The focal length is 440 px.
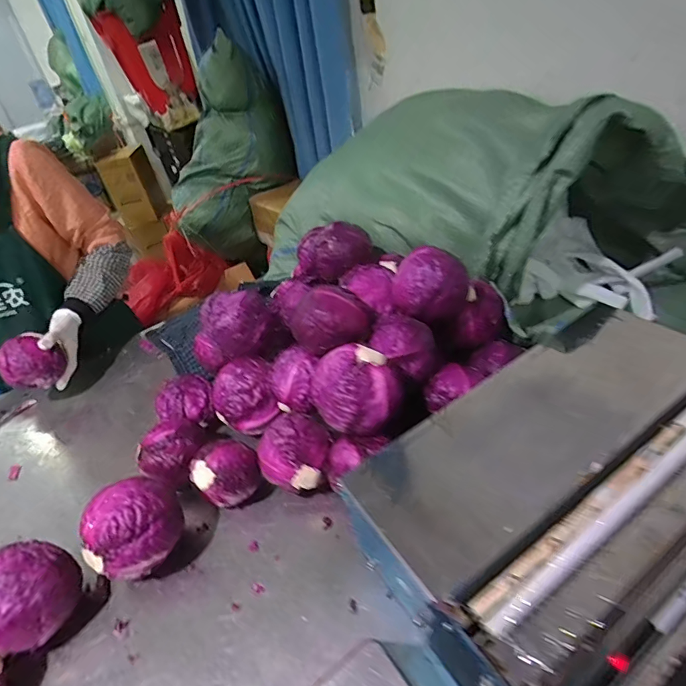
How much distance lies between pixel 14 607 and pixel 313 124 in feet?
5.493

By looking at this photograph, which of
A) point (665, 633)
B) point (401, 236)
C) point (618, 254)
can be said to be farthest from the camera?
point (618, 254)

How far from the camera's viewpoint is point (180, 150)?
237.1cm

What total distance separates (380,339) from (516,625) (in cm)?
39.3

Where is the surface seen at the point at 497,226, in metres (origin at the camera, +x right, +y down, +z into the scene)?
(0.257, -0.194, 0.725)

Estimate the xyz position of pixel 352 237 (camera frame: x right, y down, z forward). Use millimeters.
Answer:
(18, -191, 789)

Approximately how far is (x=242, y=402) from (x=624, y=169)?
0.774 meters

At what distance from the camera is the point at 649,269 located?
82.7cm

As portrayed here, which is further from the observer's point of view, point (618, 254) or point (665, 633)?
point (618, 254)

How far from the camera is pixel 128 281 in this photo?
1.865 meters

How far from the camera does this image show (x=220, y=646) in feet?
1.775

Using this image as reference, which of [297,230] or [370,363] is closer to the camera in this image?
[370,363]

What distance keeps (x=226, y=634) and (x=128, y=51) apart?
96.85 inches

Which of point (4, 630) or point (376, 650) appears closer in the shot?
point (376, 650)

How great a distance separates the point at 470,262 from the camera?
83.5 centimetres

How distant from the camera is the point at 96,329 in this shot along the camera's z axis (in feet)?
3.386

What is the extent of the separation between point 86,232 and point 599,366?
106.9 cm

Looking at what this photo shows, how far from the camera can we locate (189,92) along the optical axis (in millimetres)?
2384

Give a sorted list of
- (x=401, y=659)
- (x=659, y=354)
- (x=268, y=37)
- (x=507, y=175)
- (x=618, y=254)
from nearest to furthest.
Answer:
1. (x=401, y=659)
2. (x=659, y=354)
3. (x=507, y=175)
4. (x=618, y=254)
5. (x=268, y=37)

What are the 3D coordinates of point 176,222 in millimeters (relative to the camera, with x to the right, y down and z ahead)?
(-639, -462, 1676)

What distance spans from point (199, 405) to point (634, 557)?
662mm

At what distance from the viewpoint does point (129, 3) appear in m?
2.004

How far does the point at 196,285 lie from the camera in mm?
1840
